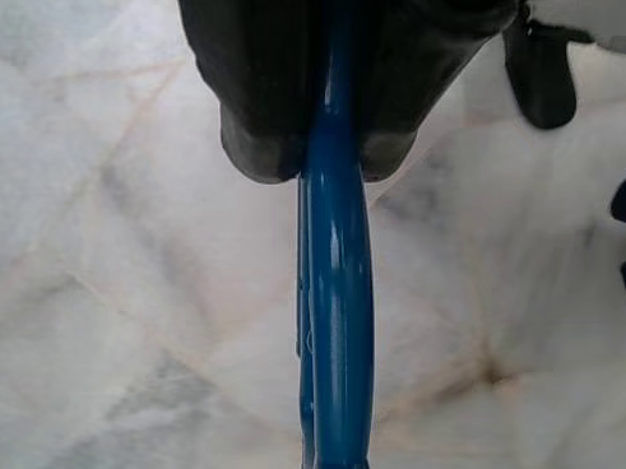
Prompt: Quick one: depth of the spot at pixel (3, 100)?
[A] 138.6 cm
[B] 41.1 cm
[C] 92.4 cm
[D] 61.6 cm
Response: D

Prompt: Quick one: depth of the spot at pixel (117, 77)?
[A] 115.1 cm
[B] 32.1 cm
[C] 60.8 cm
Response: C

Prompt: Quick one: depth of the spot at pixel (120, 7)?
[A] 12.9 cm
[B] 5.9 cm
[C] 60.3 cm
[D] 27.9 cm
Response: C

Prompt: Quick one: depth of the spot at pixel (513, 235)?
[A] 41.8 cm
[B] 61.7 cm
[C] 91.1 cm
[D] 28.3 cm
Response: B

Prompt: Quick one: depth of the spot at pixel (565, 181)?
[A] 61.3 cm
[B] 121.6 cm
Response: A

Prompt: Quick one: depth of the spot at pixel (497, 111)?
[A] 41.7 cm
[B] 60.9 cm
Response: B

